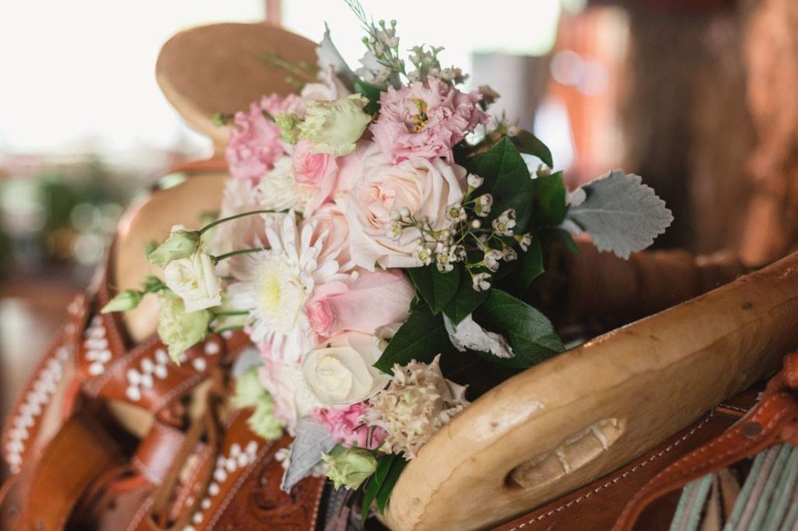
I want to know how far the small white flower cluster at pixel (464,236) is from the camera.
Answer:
570 mm
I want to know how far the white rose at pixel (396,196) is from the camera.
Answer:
561 mm
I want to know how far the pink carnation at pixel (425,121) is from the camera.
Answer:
578 mm
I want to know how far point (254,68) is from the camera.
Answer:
775 mm
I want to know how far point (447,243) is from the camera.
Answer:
559 mm
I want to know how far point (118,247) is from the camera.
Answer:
804 mm
